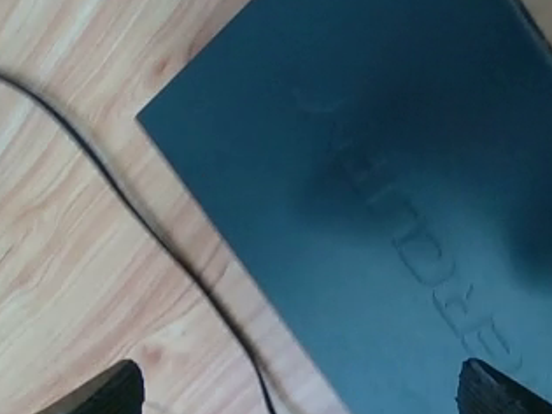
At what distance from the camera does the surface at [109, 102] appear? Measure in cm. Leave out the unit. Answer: 23.3
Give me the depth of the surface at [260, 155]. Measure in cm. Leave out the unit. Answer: 18.5
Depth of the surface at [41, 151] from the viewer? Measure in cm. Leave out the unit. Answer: 25.2
